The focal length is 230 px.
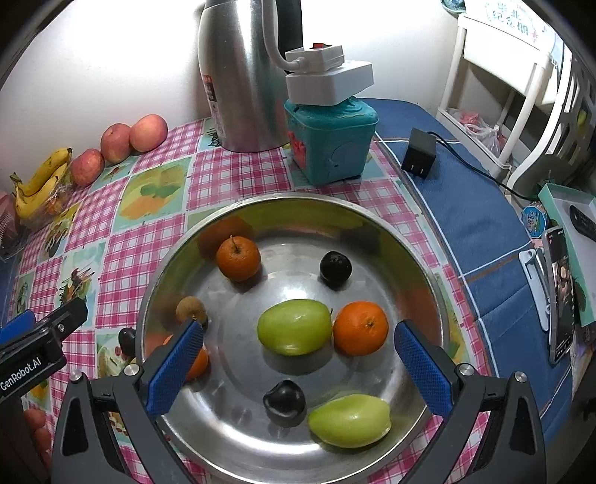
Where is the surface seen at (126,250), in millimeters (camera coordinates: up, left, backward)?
(7, 203, -218)

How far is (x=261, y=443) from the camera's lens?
0.127 metres

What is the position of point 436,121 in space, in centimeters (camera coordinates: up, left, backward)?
(28.4, -29.5, -35.3)

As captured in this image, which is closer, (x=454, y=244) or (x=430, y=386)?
(x=430, y=386)

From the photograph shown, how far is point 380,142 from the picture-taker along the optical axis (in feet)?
0.974

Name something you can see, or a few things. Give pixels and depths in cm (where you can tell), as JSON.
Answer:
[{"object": "charger", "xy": [419, 156], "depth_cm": 23.4}, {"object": "brown longan", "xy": [191, 309], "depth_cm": 16.1}, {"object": "steel bowl", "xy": [376, 223], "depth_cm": 18.1}, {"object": "phone", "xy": [561, 294]}]

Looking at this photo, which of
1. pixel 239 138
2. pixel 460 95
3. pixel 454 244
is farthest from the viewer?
pixel 460 95

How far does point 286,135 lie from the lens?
285 millimetres

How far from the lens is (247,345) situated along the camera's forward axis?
0.169 metres

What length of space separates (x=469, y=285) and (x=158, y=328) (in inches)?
11.47

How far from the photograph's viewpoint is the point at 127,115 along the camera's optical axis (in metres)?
0.293

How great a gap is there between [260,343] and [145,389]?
4.66 inches

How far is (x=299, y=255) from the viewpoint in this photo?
0.206 m

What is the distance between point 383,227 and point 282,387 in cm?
14.4

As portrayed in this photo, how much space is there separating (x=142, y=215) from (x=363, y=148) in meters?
0.276

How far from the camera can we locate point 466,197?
24.1cm

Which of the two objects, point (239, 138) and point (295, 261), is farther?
point (239, 138)

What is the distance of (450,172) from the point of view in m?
0.264
